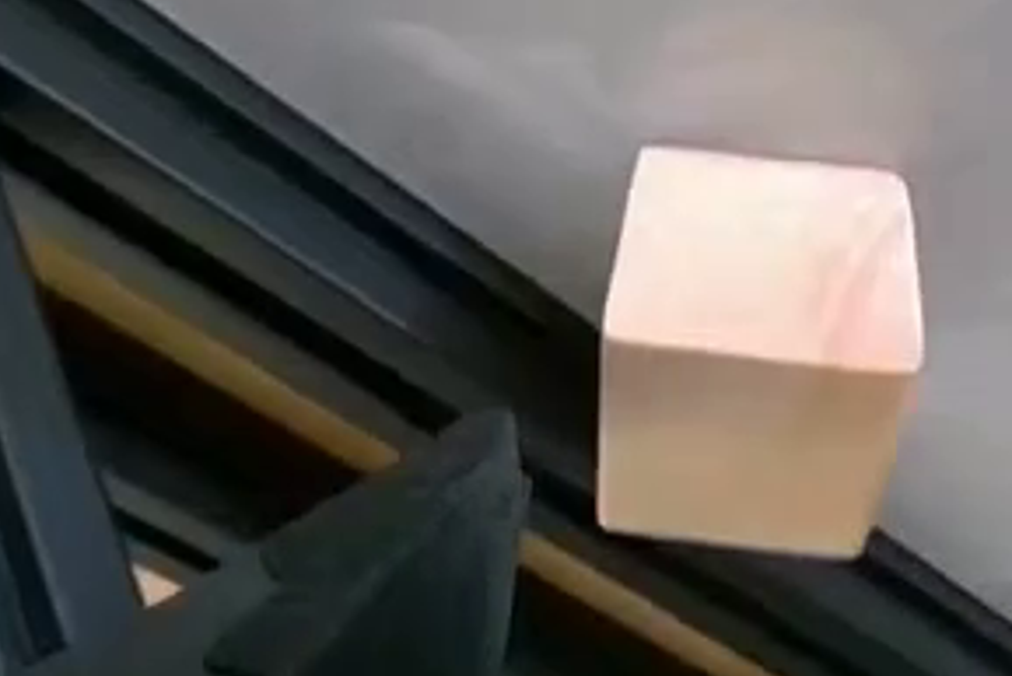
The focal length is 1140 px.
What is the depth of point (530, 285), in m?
0.145
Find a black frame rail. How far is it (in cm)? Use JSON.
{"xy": [236, 295], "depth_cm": 13.0}
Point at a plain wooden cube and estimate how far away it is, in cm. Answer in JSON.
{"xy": [758, 345], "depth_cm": 10.5}
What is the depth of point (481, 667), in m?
0.092
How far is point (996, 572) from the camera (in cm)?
18.3
